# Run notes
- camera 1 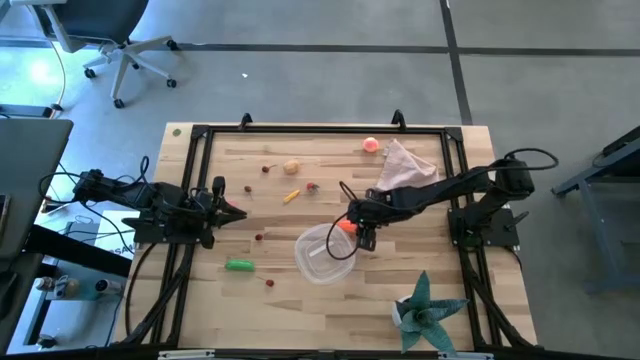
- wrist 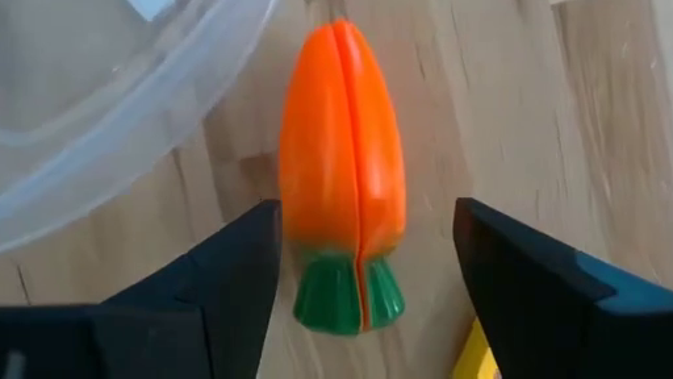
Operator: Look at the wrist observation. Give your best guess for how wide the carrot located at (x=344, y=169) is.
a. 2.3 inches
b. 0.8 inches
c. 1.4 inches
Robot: c. 1.4 inches
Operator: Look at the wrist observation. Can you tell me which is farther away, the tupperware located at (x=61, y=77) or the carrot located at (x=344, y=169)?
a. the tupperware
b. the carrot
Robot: a. the tupperware
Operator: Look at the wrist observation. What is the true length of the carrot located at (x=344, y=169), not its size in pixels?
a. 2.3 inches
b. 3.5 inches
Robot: b. 3.5 inches
